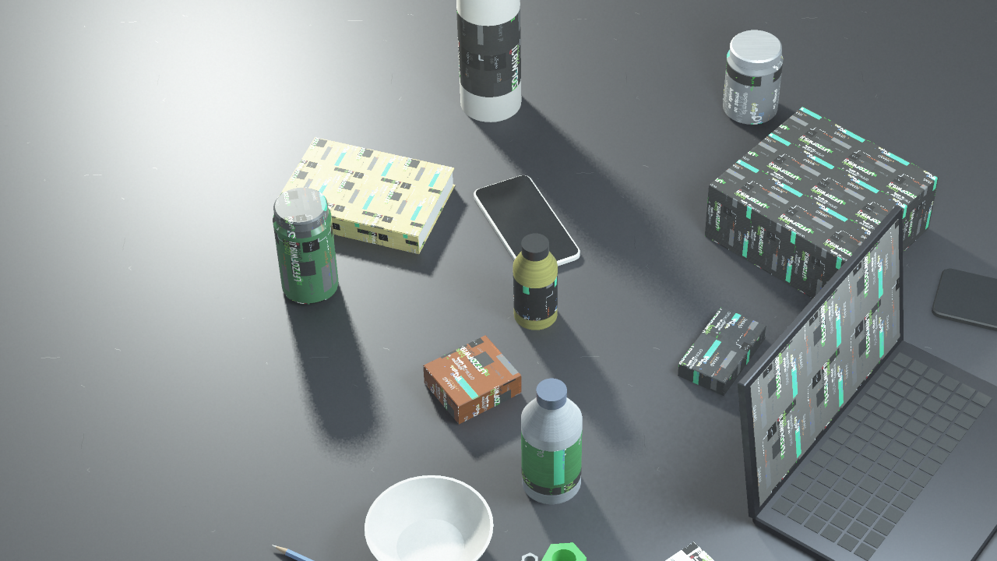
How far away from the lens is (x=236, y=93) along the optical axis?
2.470 metres

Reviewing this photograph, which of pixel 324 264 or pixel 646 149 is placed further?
pixel 646 149

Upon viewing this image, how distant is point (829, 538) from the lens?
1954mm

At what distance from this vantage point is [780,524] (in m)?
1.967

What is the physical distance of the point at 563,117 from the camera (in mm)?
2427

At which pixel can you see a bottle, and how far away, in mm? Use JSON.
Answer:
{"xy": [535, 284], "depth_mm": 2124}

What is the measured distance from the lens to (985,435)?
6.703ft

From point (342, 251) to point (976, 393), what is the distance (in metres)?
0.729

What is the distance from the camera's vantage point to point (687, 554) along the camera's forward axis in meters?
1.932

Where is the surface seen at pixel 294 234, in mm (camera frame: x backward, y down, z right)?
(-2129, -50, -221)

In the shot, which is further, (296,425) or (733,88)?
(733,88)

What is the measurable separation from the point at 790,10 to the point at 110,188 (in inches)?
35.74

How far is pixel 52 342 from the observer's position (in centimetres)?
217.6

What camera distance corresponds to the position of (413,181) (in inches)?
90.88

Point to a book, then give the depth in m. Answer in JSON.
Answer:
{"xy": [375, 192], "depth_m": 2.295}

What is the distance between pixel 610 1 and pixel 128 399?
877 mm

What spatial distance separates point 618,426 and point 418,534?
25.2cm

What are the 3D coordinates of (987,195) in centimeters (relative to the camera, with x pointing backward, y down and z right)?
(-231.4, -10.0, 57.7)

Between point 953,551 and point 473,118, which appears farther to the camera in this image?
point 473,118
